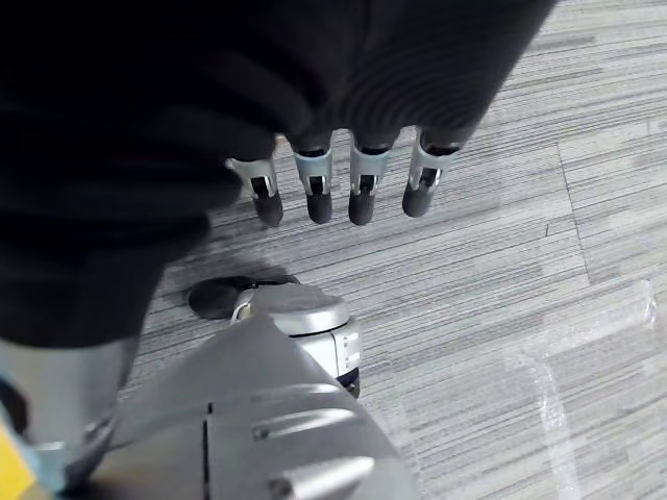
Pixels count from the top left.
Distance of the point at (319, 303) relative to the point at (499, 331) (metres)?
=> About 0.514 metres.
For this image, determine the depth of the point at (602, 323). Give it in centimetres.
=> About 69.3 centimetres.
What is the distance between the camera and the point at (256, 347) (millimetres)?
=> About 204 millimetres.
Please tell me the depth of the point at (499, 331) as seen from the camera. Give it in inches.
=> About 26.1 inches.
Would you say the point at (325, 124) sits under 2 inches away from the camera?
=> No.
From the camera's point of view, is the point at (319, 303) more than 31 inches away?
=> No.
